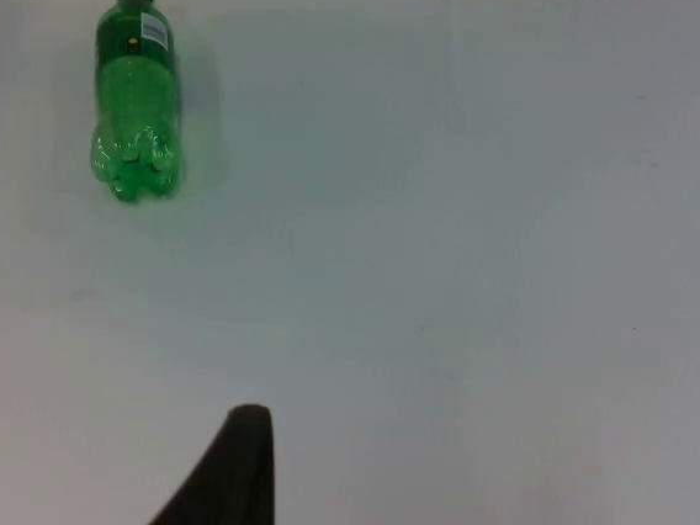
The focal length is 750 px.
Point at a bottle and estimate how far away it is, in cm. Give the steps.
Location: (137, 154)
Edges: (96, 87), (178, 87)
Size in the image = 178 - 96 = 82 px
Physical size: about 6.0 cm
Depth = focal length * physical size / size in the image = 750 * 6.0 / 82 = 54.9 cm
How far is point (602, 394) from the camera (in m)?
0.435
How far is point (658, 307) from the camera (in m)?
0.472
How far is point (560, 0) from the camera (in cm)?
68.9
